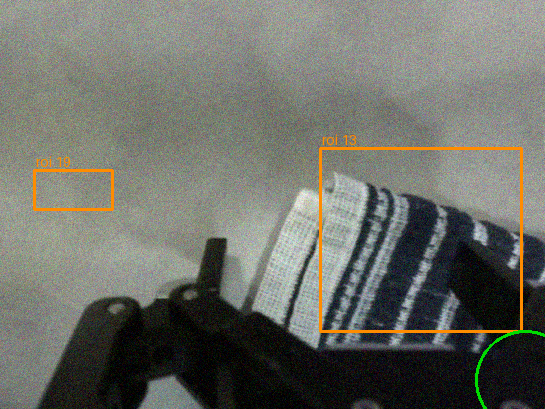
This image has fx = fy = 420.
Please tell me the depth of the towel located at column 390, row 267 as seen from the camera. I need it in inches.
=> 6.7
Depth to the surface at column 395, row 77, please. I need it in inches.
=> 6.7
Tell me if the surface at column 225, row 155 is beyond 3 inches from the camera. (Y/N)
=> Y
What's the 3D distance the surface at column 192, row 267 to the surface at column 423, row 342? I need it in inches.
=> 4.1
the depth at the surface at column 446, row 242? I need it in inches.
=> 6.7
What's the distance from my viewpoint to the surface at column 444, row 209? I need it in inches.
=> 6.8
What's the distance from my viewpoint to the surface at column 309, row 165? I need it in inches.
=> 6.8
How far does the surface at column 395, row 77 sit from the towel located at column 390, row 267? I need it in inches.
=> 3.0
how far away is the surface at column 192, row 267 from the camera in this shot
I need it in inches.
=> 6.8
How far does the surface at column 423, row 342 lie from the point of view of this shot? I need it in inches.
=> 7.1
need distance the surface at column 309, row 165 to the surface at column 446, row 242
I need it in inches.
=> 2.5
